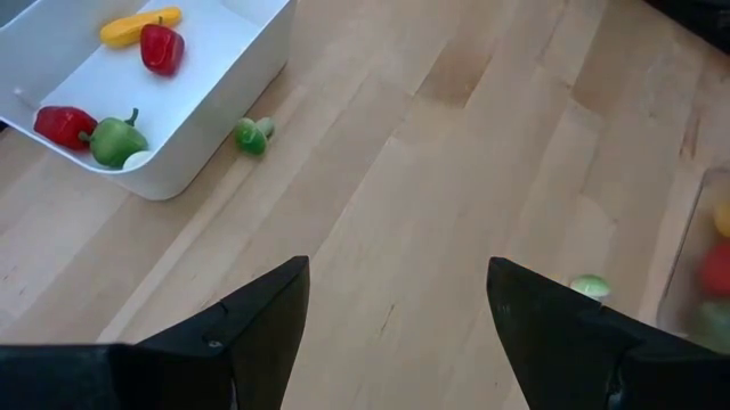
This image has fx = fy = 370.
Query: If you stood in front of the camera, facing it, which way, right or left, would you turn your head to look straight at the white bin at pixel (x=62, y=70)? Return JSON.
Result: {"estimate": "right"}
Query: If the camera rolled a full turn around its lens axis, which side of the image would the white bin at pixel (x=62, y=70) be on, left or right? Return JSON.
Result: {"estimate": "left"}
